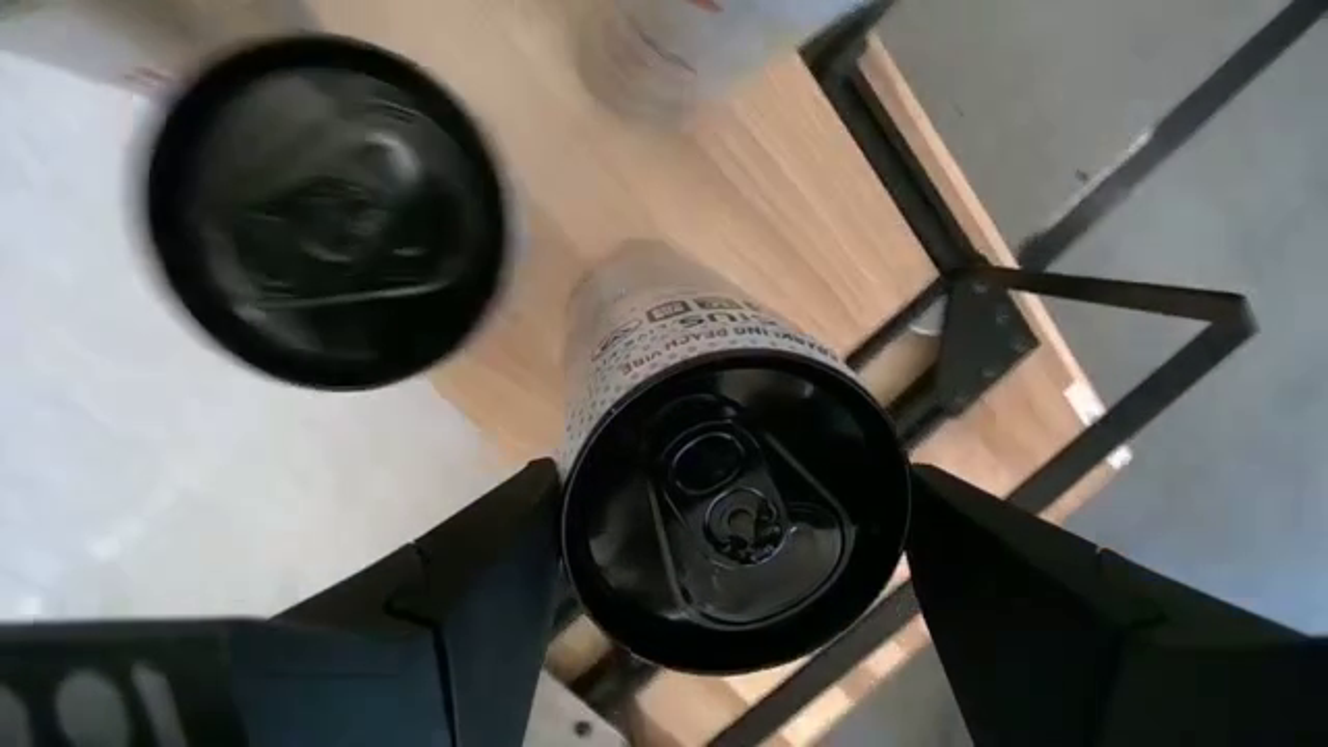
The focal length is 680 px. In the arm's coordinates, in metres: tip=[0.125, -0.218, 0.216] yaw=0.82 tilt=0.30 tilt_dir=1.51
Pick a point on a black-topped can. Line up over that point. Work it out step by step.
Black-topped can: at (731, 509)
Going straight down, the gripper lands at: (735, 491)
Error right in the image: about -0.005 m
Error up in the image: about 0.002 m
Image right, in the arm's axes = (cos(yaw), sin(yaw)) = (cos(0.82), sin(0.82)) = (0.682, 0.731)
Image up, in the arm's axes = (-sin(yaw), cos(yaw)) = (-0.731, 0.682)
Move = error right * image right + error up * image up = -0.005 * (0.682, 0.731) + 0.002 * (-0.731, 0.682) = (-0.005, -0.002) m
Target = tip + move = (0.125, -0.218) + (-0.005, -0.002) = (0.120, -0.220) m
Distance to move = sqrt((-0.005)^2 + (-0.002)^2) = 0.005 m
Already lined up (within 0.02 m)? 0.005 < 0.02, so yes
